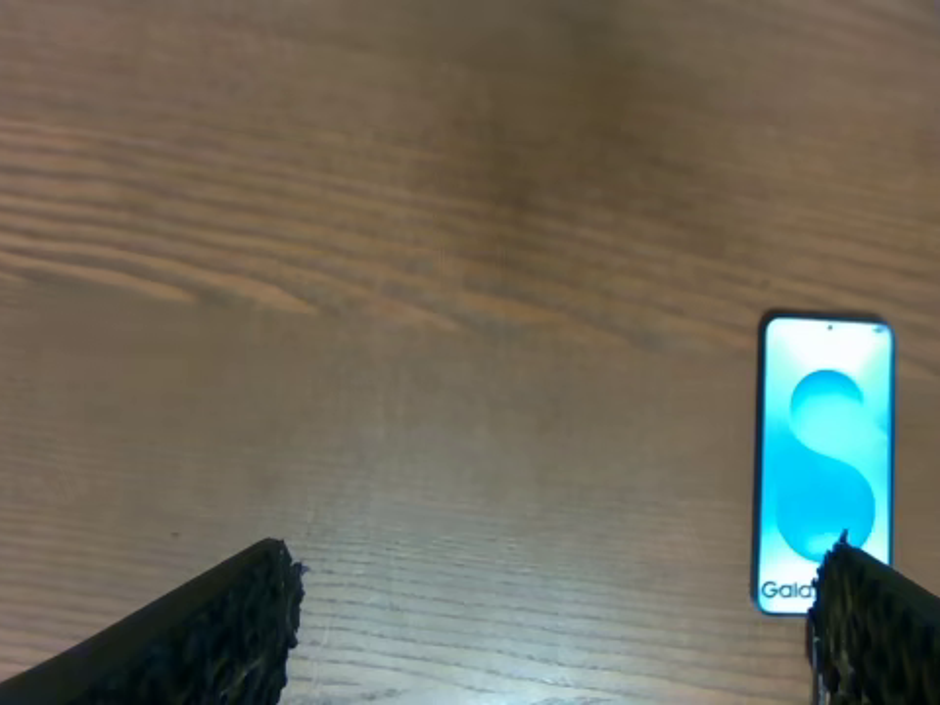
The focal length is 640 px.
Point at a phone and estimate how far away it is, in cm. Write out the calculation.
Pixel: (825, 353)
Edge pixels: (757, 462), (892, 465)
Apparent size = √((892 - 757)² + (465 - 462)²) = 135 px
True size ≈ 7.4 cm
Distance from the camera = focal length × true size / apparent size = 640 × 7.4 / 135 = 35.1 cm
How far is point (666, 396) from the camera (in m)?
0.34
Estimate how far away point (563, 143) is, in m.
0.34
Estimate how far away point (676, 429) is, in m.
0.34
